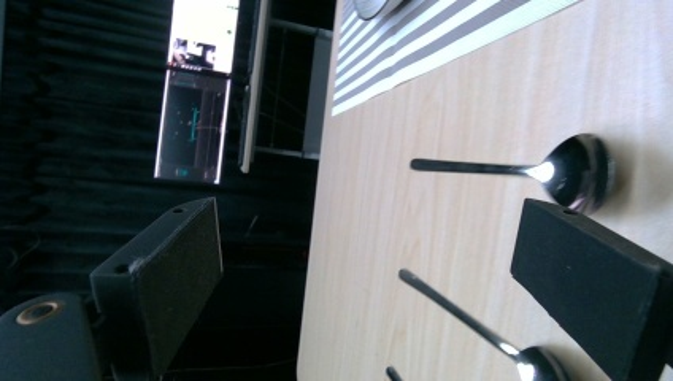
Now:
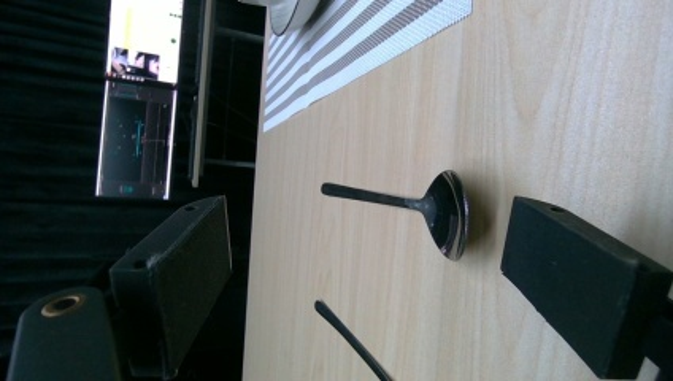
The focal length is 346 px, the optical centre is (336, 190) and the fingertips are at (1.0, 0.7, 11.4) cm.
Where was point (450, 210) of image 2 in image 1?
[583, 170]
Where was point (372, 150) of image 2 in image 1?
[475, 124]
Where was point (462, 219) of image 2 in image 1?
[599, 179]
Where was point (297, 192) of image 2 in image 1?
[377, 170]
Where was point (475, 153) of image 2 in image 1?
[608, 118]
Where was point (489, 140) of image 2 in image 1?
[627, 106]
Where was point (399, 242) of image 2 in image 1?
[507, 207]
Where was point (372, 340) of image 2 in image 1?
[469, 301]
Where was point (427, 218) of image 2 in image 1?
[545, 182]
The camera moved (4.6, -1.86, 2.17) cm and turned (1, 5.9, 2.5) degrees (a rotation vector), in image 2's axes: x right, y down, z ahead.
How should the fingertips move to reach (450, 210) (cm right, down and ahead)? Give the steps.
Match in image 1: (583, 170)
Lens distortion: small
Corrected for the turn = (583, 170) rotated by (-1, -5.9, -2.5) degrees = (532, 168)
Shift in x = 532 - 450 = 82 px
Pixels from centre = 532 - 336 = 196 px
Depth = (focal length * move right - pixels from centre * move ahead) / shift = (346 * 4.6 - 196 * 2.17) / 82 = (1591.6 - 425.32) / 82 = 1166.28 / 82 = 14.2 cm
Right of the camera = (x - centre x) * depth / focal length = (450 - 336) * 14.2 / 346 = 4.7 cm
Down from the camera = (y - centre y) * depth / focal length = (210 - 190) * 14.2 / 346 = 0.8 cm
From the fingertips = (right, down, depth) - fingertips = (4.7, 0.8, 14.2) - (1.0, 0.7, 11.4) = (3.7, 0.1, 2.8) cm
If I closed now, would that point be between the fingertips? no
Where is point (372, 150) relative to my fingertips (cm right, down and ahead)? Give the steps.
Match in image 1: (475, 124)
Lens distortion: small
Corrected for the turn = (475, 124) rotated by (-1, -5.9, -2.5) degrees = (432, 127)
Shift in x = 432 - 372 = 60 px
Pixels from centre = 432 - 336 = 96 px
Depth = (focal length * move right - pixels from centre * move ahead) / shift = (346 * 4.6 - 96 * 2.17) / 60 = (1591.6 - 208.32) / 60 = 1383.28 / 60 = 23.1 cm
Right of the camera = (x - centre x) * depth / focal length = (372 - 336) * 23.1 / 346 = 2.4 cm
Down from the camera = (y - centre y) * depth / focal length = (150 - 190) * 23.1 / 346 = -2.7 cm
From the fingertips = (right, down, depth) - fingertips = (2.4, -2.7, 23.1) - (1.0, 0.7, 11.4) = (1.4, -3.4, 11.7) cm
If I closed now, would that point be between the fingertips? no
